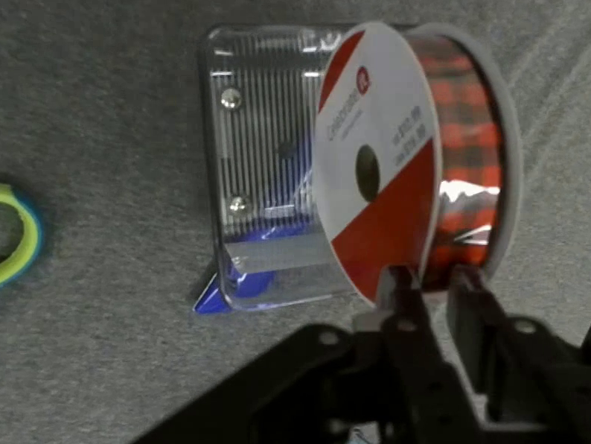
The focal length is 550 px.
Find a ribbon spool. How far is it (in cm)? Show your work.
Pixel: (416, 154)
Opposite edges: (416, 28), (416, 271)
Size in the image = 271 - 28 = 243 px
Real size ≈ 7.5 cm
Depth = focal length × real size / size in the image = 550 × 7.5 / 243 = 17.0 cm
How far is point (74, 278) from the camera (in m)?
0.253
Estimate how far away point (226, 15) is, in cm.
24.6
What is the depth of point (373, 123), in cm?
18.4
